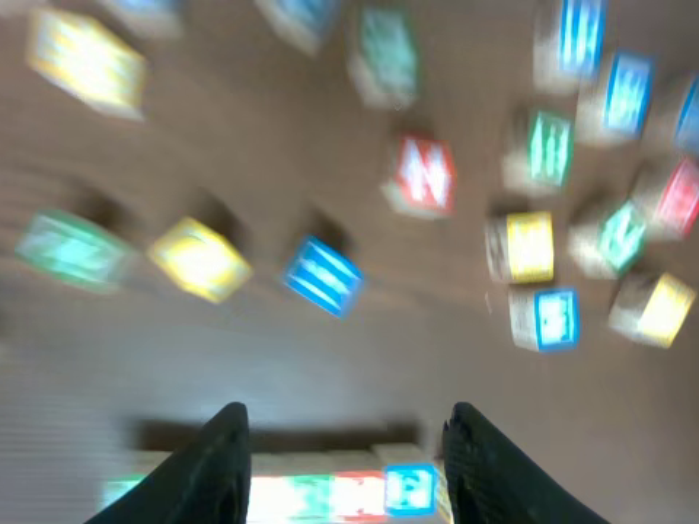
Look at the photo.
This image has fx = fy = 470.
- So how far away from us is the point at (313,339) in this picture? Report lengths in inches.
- I'd estimate 11.9 inches.
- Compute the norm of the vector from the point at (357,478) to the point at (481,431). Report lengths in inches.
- Roughly 8.8 inches.
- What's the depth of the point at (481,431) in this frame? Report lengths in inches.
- About 3.1 inches from the camera.
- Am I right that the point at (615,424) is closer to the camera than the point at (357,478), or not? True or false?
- false
